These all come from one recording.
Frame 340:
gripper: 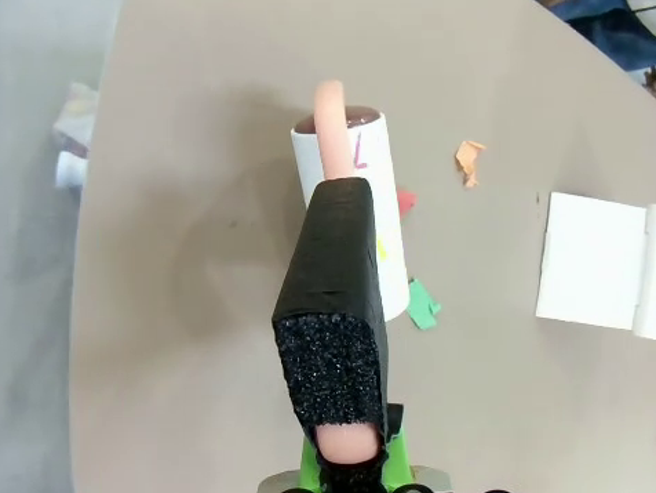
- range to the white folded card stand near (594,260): 14.4 inches
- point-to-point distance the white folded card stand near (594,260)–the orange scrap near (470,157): 5.5 inches
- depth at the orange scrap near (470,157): 13.2 inches
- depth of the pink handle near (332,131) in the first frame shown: 6.4 inches
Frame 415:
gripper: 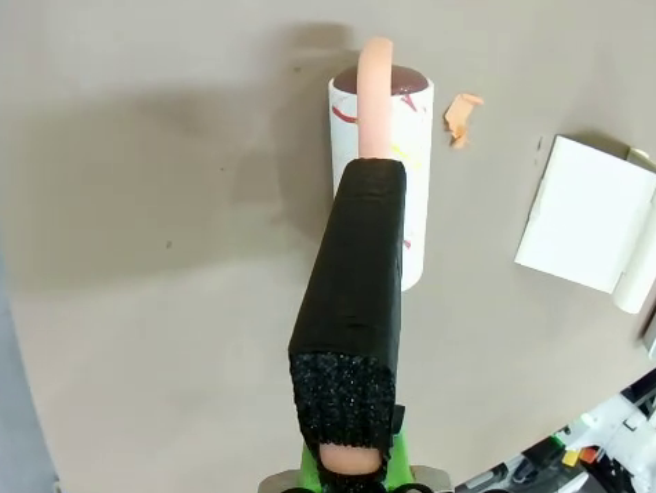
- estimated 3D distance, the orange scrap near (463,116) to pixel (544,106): 3.1 inches
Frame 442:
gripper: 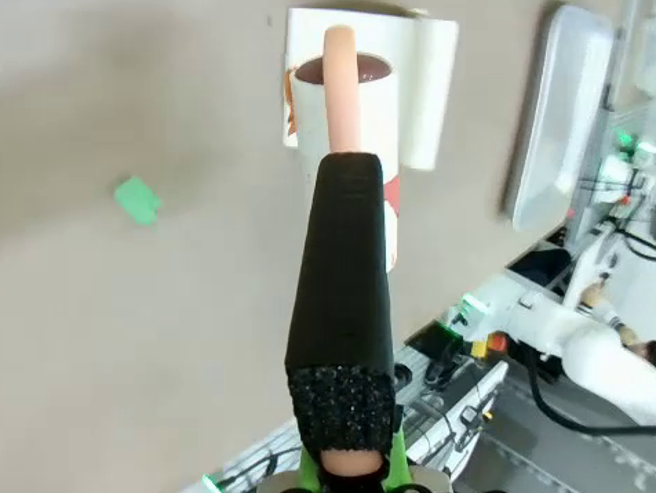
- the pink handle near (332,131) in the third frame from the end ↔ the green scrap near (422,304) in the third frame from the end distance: 7.3 inches
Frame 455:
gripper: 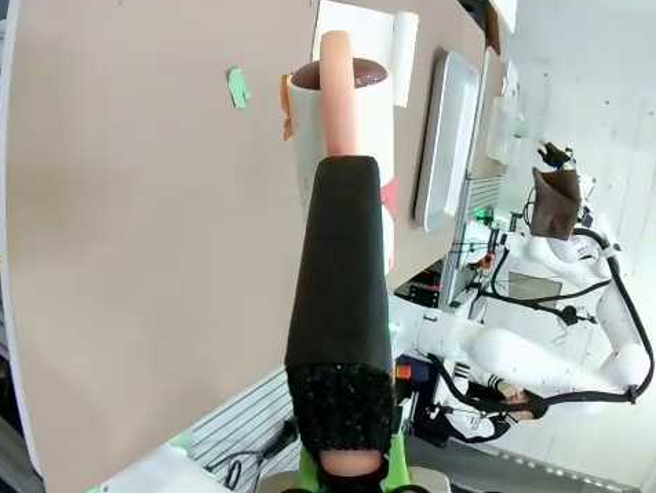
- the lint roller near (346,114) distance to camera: 5.9 inches
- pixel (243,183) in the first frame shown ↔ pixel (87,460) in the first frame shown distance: 6.6 inches
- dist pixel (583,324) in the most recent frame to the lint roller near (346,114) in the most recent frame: 159.1 inches
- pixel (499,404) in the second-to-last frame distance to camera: 144.5 inches
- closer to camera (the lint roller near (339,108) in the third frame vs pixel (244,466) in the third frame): The lint roller near (339,108) in the third frame
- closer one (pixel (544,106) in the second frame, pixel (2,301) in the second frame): Pixel (544,106) in the second frame
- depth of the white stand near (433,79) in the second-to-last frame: 12.6 inches
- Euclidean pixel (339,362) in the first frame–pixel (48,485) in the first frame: 46.7 inches
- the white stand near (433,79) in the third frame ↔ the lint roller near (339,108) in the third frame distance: 7.7 inches
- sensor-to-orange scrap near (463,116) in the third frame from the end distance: 10.8 inches
